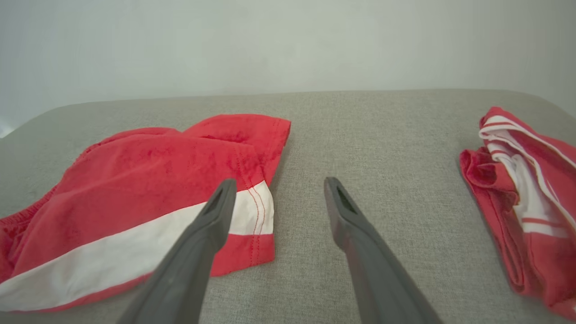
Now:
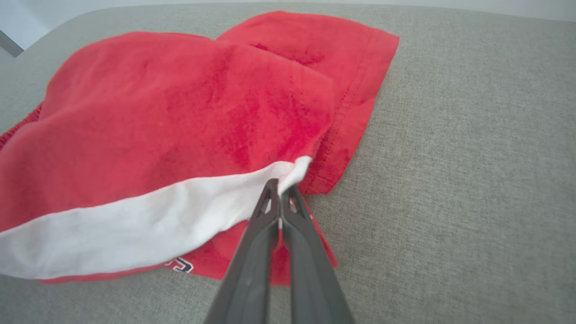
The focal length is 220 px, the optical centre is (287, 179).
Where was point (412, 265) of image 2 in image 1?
[310, 247]
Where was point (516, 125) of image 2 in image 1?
[365, 159]
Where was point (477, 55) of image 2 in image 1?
[346, 121]
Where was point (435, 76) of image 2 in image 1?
[321, 137]
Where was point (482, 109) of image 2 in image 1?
[347, 153]
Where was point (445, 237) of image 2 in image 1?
[328, 227]
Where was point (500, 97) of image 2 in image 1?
[357, 145]
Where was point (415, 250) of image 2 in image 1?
[311, 238]
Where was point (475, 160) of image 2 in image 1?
[343, 182]
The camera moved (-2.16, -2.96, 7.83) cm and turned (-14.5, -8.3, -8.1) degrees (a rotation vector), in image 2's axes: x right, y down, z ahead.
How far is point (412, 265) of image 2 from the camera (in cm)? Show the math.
Match in image 1: (310, 247)
Lens distortion: small
Corrected for the turn = (310, 247) rotated by (14.5, 8.3, 8.1) degrees = (335, 195)
Shift in x = 335 - 412 = -77 px
Pixels from centre = 335 - 287 = 48 px
Depth = (focal length * move right - pixels from centre * move ahead) / shift = (220 * (-2.16) - 48 * 7.83) / (-77) = (-475.2 - 375.84) / (-77) = -851.04 / (-77) = 11.1 cm
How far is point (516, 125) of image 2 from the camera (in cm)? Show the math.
Match in image 1: (365, 159)
Lens distortion: too large to triangulate
Depth by eye: about 13.1 cm
